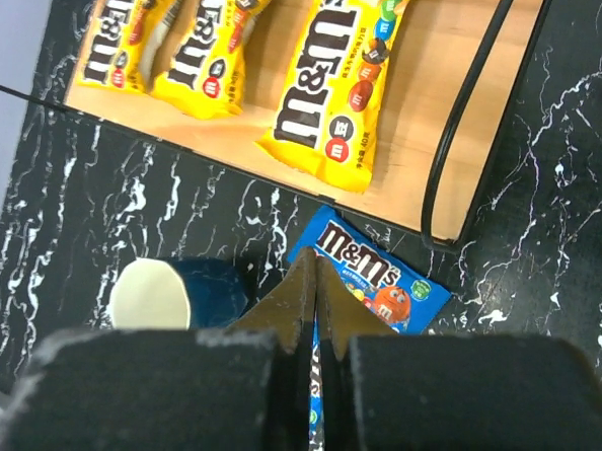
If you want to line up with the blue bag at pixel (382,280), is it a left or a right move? Right.
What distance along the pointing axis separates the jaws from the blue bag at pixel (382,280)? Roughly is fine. 10 centimeters.
